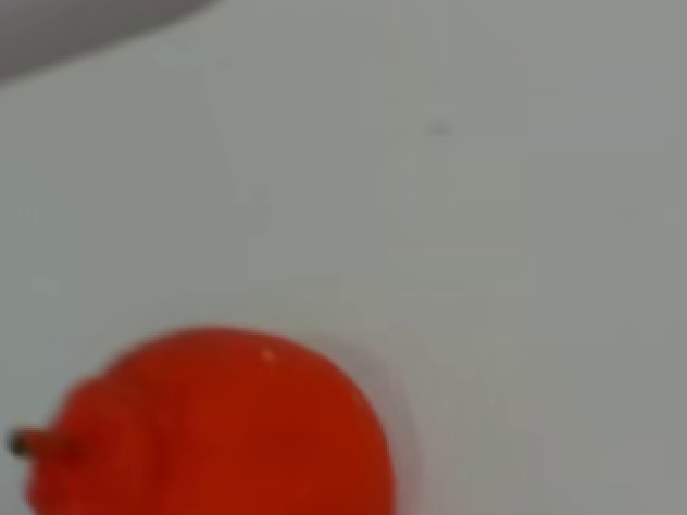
Please compute the straight-line distance between the surface at (92, 68) and the surface at (14, 157).
Answer: Roughly 3.9 cm.
Could you figure out which of the surface at (290, 146) and the surface at (642, 448) is farther away?
Answer: The surface at (290, 146) is the more distant one.
What's the camera's distance to the surface at (92, 68)?
Answer: Around 42.7 cm.
From this vantage point, how far off is the surface at (616, 166)?
Answer: Roughly 34.3 cm from the viewpoint.
Say whether the surface at (14, 157) is located less than 20 cm from the camera that shot this.
Answer: nope
